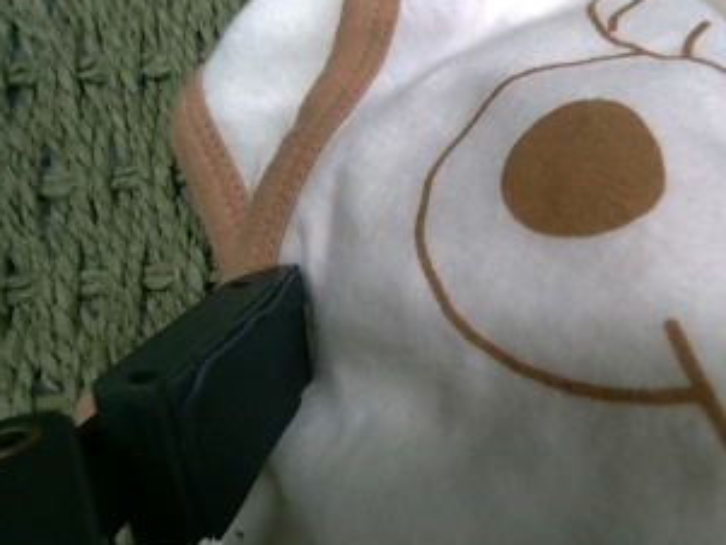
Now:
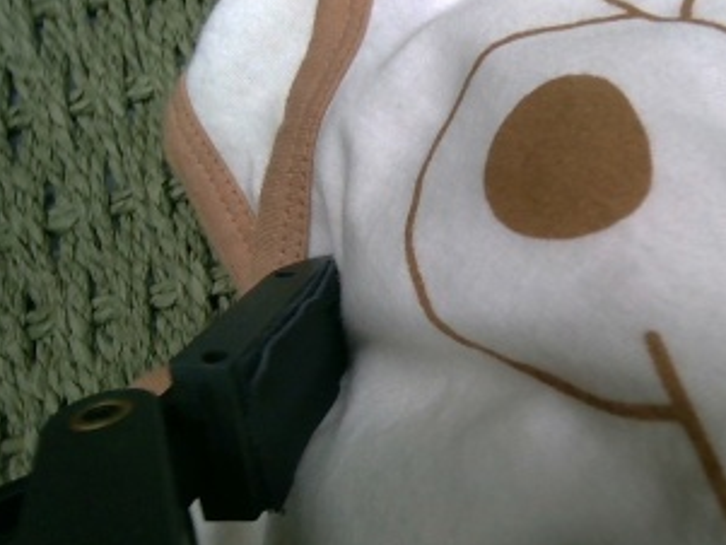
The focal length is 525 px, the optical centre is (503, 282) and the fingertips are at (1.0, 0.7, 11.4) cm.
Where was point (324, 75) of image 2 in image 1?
[342, 92]
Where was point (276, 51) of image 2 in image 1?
[296, 60]
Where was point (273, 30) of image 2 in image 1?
[296, 39]
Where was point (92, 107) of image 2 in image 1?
[103, 77]
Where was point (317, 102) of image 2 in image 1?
[332, 115]
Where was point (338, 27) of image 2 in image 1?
[359, 49]
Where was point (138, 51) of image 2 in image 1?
[158, 29]
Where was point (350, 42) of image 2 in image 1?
[370, 65]
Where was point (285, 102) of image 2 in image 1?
[298, 109]
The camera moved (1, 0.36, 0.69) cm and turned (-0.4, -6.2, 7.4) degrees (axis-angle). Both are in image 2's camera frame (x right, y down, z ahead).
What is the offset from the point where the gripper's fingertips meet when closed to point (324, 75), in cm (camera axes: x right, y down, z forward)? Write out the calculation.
In image 1: (342, 92)
Lens distortion: small
Without the rotation = (342, 92) rotated by (0.4, 6.2, -7.4) degrees = (379, 112)
Shift in x = 379 - 324 = 55 px
Pixels from centre = 379 - 503 = -124 px
Depth = (focal length · move right - pixels from centre · move ahead) / shift = (525 · 1 - (-124) · 0.69) / 55 = (525 - (-85.56)) / 55 = 610.56 / 55 = 11.1 cm
Right of the camera = (x - centre x) · depth / focal length = (324 - 503) · 11.1 / 525 = -3.8 cm
Down from the camera = (y - centre y) · depth / focal length = (75 - 282) · 11.1 / 525 = -4.4 cm
From the fingertips = (right, down, depth) - fingertips = (-3.8, -4.4, 11.1) - (1.0, 0.7, 11.4) = (-4.8, -5.1, -0.3) cm
Between the fingers? no
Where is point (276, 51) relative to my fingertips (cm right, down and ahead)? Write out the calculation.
In image 1: (296, 60)
Lens distortion: small
Without the rotation = (296, 60) rotated by (0.4, 6.2, -7.4) degrees = (333, 88)
Shift in x = 333 - 276 = 57 px
Pixels from centre = 333 - 503 = -170 px
Depth = (focal length · move right - pixels from centre · move ahead) / shift = (525 · 1 - (-170) · 0.69) / 57 = (525 - (-117.3)) / 57 = 642.3 / 57 = 11.3 cm
Right of the camera = (x - centre x) · depth / focal length = (276 - 503) · 11.3 / 525 = -4.9 cm
Down from the camera = (y - centre y) · depth / focal length = (51 - 282) · 11.3 / 525 = -5.0 cm
From the fingertips = (right, down, depth) - fingertips = (-4.9, -5.0, 11.3) - (1.0, 0.7, 11.4) = (-5.9, -5.7, -0.1) cm
Between the fingers? no
